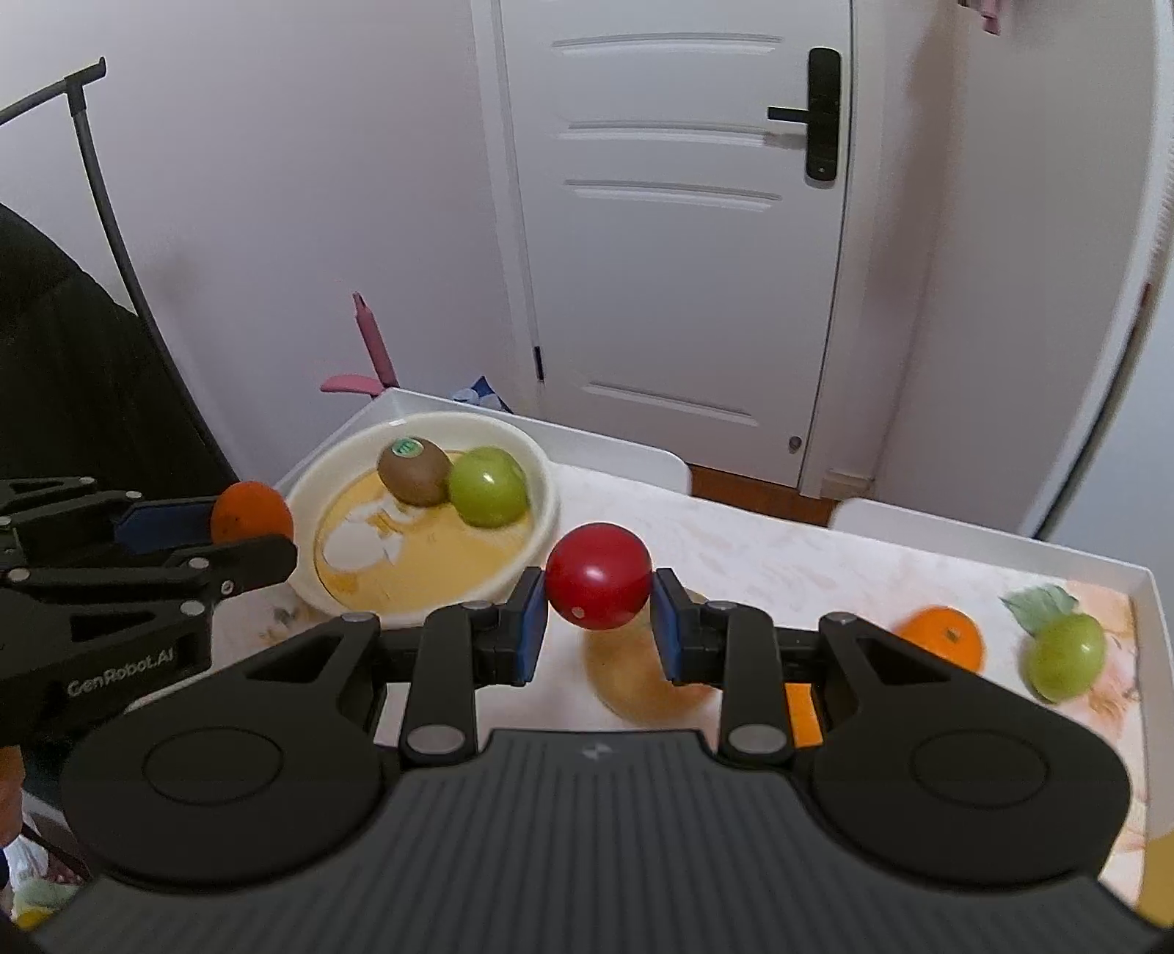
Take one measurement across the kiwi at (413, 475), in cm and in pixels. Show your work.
Physical span ≈ 5.0 cm
Edge pixels: (412, 506), (416, 437)
Apparent span = √((416 − 412)² + (506 − 437)²) = 69 px
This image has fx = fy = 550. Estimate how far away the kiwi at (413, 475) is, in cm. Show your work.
Depth = focal length × physical span ÷ apparent span = 550 × 5.0 ÷ 69 = 39.9 cm
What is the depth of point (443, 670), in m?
0.074
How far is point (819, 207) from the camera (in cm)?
96.0
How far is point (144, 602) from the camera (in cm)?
10.2
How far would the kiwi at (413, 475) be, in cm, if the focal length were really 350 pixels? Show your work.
Depth = focal length × physical span ÷ apparent span = 350 × 5.0 ÷ 69 = 25.4 cm
